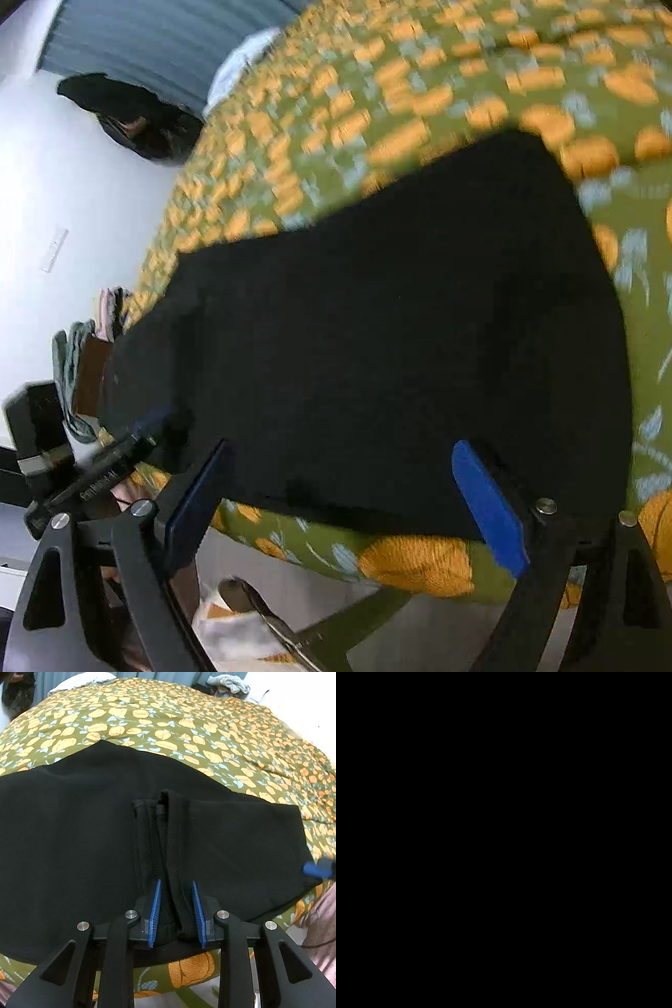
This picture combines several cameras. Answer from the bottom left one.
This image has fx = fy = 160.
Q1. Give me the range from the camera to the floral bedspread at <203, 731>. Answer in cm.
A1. 35.5 cm.

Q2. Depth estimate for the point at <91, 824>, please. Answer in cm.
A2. 13.8 cm.

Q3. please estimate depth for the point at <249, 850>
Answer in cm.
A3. 17.3 cm.

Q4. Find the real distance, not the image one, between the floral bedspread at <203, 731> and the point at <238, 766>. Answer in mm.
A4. 143 mm.

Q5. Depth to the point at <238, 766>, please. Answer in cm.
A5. 32.4 cm.

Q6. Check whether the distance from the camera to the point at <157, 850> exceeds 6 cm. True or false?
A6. True.

